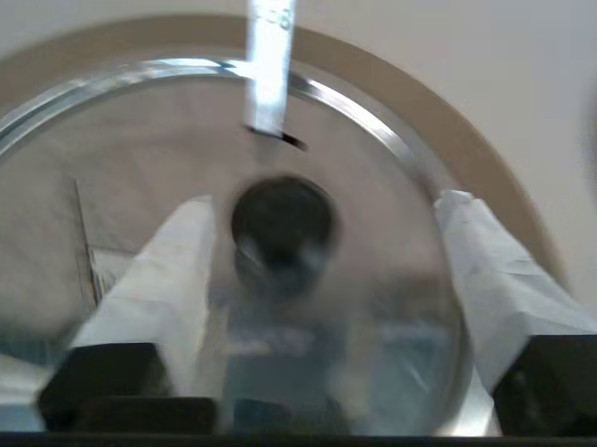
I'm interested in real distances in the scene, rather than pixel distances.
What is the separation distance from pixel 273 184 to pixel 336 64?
10.5 cm

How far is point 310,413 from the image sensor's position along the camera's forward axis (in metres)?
0.154

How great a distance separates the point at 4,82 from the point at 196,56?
0.096 metres

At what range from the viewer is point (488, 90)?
0.794ft

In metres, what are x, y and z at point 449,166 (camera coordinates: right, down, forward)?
(0.078, -0.029, 0.210)

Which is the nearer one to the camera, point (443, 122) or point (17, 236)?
point (17, 236)

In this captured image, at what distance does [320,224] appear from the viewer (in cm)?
16.2

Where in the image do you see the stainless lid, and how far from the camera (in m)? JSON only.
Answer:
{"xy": [17, 248], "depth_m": 0.168}

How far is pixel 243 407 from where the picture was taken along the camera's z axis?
0.152 metres

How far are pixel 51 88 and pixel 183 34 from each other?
0.076 m

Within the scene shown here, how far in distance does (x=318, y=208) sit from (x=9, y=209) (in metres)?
0.136

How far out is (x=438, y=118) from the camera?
0.736 feet

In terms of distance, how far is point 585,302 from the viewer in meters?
0.185

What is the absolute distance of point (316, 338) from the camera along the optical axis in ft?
0.549

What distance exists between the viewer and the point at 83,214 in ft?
0.584

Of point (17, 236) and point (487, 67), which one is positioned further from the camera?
point (487, 67)

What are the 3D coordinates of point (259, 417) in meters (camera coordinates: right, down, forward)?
(-0.015, 0.073, 0.151)
